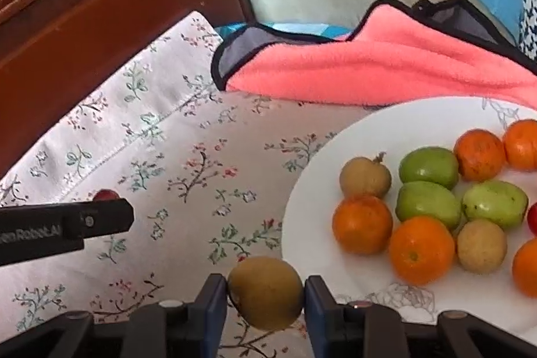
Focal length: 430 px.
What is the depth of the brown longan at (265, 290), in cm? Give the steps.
Physical size ~ 2.5 cm
Opposite edges: (265, 256), (265, 331)
Size in pixels = 331 - 256 = 75 px
Distance from the camera = focal length * physical size / size in pixels = 430 * 2.5 / 75 = 14.3 cm
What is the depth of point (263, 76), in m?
0.351
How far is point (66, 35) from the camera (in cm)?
35.0
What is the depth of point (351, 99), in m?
0.323
